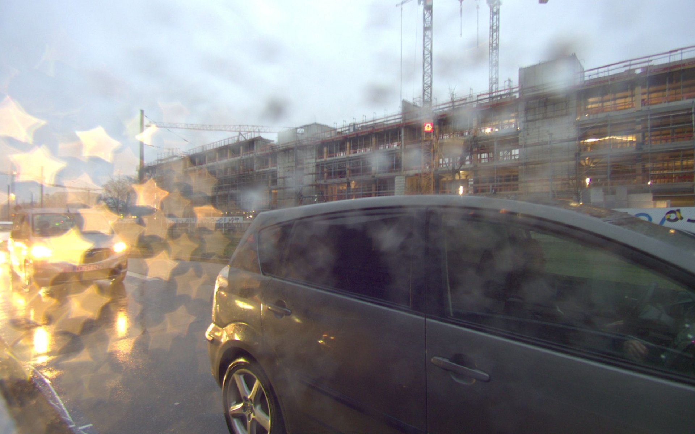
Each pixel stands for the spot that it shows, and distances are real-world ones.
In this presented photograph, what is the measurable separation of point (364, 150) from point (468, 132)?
160ft

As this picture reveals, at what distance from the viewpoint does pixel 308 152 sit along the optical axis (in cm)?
6717

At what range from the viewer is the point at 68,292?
7278 millimetres

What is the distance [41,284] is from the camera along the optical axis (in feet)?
23.5

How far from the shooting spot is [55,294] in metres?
7.30

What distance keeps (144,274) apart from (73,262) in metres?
2.41

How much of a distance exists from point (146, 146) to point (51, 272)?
908 inches

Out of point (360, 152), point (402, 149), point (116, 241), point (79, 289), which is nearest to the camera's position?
point (79, 289)

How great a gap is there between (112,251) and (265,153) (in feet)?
230

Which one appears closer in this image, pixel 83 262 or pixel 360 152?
pixel 83 262

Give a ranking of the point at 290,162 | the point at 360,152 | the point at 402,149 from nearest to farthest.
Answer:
the point at 402,149 → the point at 360,152 → the point at 290,162

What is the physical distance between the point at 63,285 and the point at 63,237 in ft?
3.15

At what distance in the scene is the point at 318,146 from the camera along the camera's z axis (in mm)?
65434

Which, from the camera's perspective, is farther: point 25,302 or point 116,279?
point 116,279

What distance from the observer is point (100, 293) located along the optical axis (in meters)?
7.61

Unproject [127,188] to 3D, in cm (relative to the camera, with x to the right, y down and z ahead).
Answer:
(-1816, -227, 3064)

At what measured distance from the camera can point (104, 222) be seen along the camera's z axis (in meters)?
7.85

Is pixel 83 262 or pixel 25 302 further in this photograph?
pixel 83 262

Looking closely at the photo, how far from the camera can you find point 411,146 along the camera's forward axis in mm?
52235

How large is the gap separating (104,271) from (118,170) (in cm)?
2691

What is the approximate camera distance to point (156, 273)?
9.98 m

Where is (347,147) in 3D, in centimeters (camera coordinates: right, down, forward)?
(87, -1116, 6062)

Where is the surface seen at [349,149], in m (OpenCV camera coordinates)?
(1.23, -10.82, 60.55)
